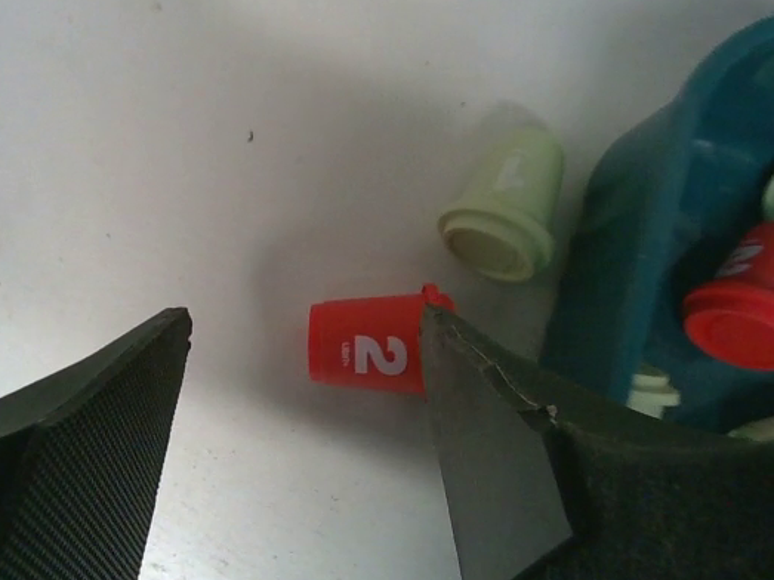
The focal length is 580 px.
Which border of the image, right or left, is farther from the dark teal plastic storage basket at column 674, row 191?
Left
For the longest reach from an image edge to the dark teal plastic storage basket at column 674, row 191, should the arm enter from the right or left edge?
Left
